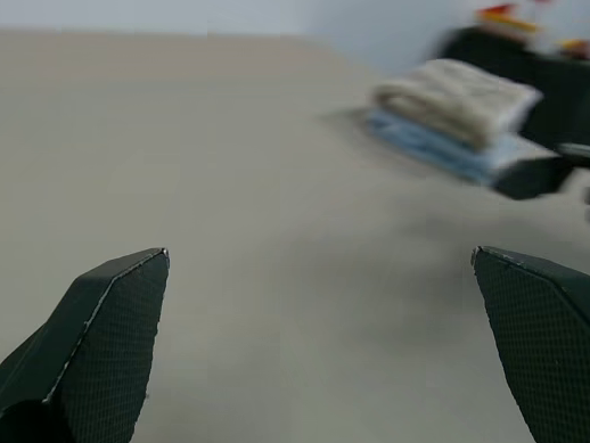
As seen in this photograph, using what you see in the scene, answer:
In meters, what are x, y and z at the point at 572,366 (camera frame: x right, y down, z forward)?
(0.043, 0.023, 0.071)

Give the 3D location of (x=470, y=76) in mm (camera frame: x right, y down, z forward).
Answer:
(217, -179, 561)

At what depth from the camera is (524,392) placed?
83mm

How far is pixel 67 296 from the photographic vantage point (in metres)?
0.071

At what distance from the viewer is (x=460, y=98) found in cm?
50.8

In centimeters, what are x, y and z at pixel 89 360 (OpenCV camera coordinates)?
(-3.0, 2.0, 6.4)

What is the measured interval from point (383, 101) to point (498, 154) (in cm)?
15.2

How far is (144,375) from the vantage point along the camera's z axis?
0.281 feet

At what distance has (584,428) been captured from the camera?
6.7 centimetres

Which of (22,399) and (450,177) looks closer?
(22,399)

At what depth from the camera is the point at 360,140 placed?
54.1cm

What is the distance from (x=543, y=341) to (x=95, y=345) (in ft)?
0.242

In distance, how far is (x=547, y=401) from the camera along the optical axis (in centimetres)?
7.6

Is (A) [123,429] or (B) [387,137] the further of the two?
(B) [387,137]

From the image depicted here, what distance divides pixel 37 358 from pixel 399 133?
52.9cm

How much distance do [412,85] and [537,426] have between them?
0.512 meters

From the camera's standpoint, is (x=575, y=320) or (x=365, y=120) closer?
(x=575, y=320)

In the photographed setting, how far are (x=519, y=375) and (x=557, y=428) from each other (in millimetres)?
12

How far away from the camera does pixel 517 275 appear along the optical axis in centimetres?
8.7

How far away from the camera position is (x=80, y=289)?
72 mm

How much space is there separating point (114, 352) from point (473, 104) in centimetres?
50.7
